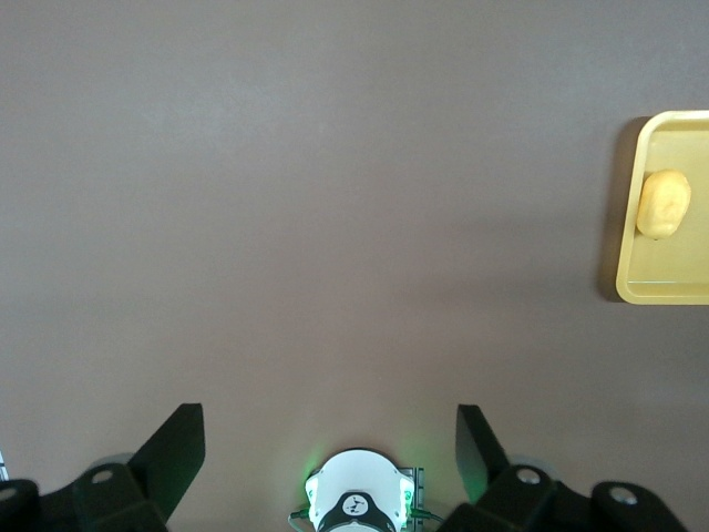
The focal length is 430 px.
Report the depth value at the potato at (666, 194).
~56 cm

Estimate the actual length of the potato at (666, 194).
~9 cm

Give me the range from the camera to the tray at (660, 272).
~61 cm

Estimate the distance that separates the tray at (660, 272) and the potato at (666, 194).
~12 cm

